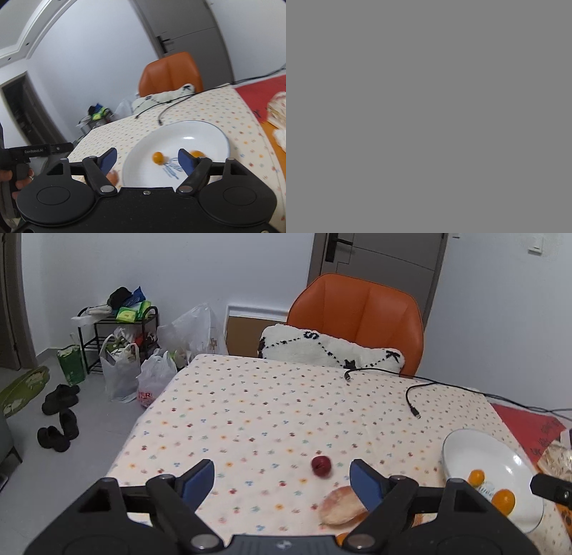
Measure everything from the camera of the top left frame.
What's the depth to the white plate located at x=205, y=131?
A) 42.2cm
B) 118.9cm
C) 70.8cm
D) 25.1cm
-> D) 25.1cm
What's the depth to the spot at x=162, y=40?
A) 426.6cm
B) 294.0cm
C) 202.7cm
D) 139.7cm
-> D) 139.7cm
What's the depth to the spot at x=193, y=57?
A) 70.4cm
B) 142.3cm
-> B) 142.3cm
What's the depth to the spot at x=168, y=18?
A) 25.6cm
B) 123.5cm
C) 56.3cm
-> B) 123.5cm
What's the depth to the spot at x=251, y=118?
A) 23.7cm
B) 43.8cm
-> A) 23.7cm
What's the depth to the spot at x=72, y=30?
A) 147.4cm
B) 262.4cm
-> A) 147.4cm
